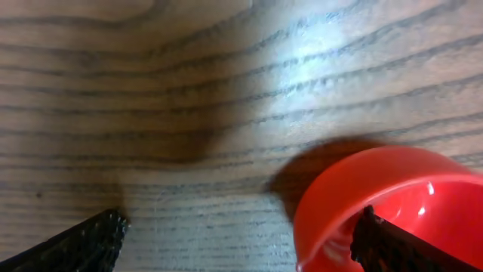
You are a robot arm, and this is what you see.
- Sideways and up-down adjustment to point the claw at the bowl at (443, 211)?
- Move the gripper 0.074 m to the right and 0.009 m up.
